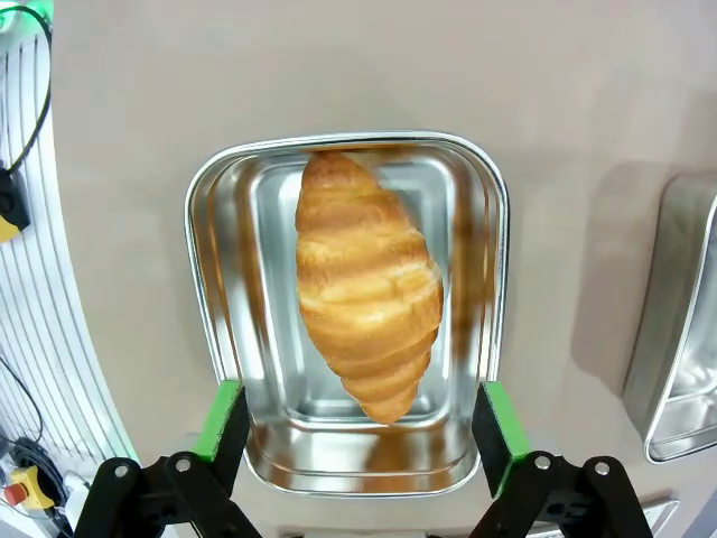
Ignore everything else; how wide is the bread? about 0.066 meters
